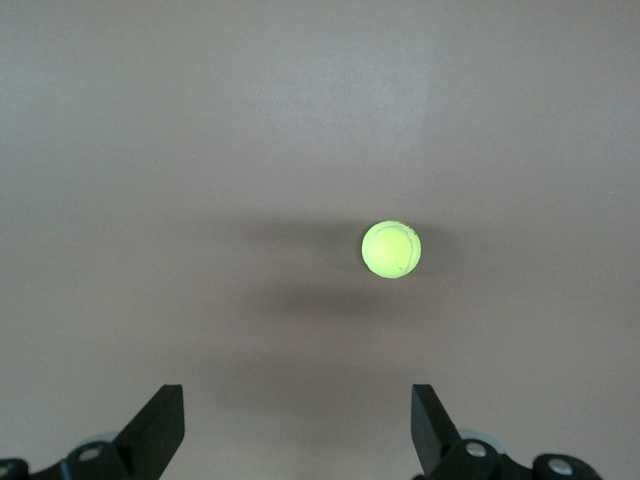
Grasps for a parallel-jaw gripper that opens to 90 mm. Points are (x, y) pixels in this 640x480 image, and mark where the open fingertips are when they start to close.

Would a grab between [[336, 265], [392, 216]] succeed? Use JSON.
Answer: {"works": false, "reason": "slips"}

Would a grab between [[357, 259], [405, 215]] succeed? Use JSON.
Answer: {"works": true}

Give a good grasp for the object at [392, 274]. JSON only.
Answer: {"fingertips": [[357, 261], [423, 231]]}

